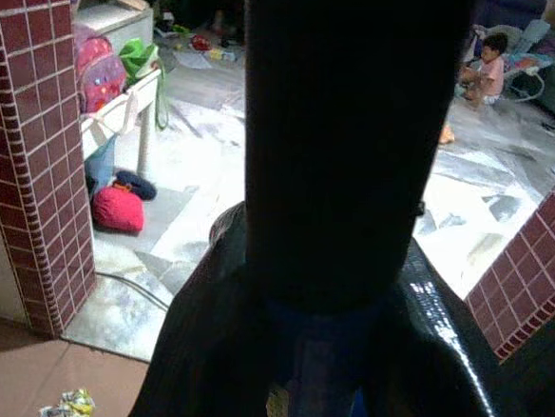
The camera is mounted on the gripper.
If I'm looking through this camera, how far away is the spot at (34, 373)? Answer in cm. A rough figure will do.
81 centimetres.
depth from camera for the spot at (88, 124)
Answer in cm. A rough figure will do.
85 centimetres.
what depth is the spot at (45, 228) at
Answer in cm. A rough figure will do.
70 centimetres.
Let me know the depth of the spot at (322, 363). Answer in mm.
65 millimetres.
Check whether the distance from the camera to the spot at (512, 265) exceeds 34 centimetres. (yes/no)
Yes.
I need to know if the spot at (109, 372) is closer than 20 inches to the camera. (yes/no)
No.
